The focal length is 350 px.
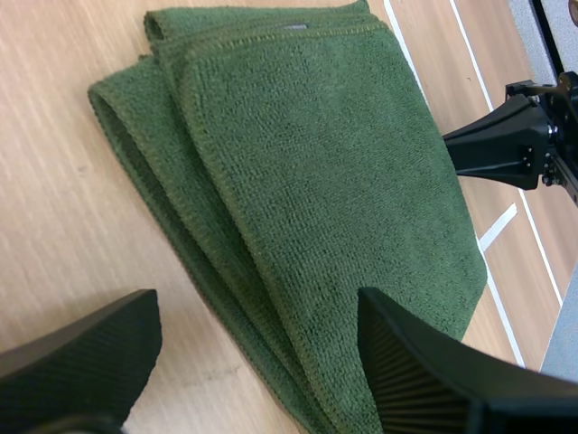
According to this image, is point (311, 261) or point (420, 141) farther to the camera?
point (420, 141)

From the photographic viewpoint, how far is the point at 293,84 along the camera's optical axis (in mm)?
152

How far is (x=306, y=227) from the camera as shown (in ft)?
0.470

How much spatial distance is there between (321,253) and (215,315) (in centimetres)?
4.9

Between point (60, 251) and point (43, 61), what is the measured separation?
0.064 meters

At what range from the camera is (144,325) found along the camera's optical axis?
0.105 metres

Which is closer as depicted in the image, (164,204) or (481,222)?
(164,204)

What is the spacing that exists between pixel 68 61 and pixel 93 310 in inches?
3.38

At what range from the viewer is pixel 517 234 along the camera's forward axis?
38.1cm

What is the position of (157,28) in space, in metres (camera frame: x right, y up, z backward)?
(-0.056, 0.075, -0.141)

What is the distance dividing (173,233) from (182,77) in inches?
2.21

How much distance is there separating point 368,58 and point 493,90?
0.318 m

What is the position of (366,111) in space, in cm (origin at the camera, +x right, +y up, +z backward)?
(3.8, 5.5, -18.6)

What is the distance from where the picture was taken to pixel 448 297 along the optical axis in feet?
0.641

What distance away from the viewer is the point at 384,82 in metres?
0.202

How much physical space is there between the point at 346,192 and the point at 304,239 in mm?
34

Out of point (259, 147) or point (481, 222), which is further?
point (481, 222)

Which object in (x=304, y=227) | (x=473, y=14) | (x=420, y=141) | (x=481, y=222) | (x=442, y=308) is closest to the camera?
(x=304, y=227)

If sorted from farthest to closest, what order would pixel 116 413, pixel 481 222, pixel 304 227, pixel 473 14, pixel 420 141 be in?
pixel 473 14
pixel 481 222
pixel 420 141
pixel 304 227
pixel 116 413

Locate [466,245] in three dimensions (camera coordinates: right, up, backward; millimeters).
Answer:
(108, -19, -221)

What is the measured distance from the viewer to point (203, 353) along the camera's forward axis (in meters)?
0.132

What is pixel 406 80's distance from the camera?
21.7cm

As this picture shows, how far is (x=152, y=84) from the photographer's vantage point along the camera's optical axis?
0.398 feet
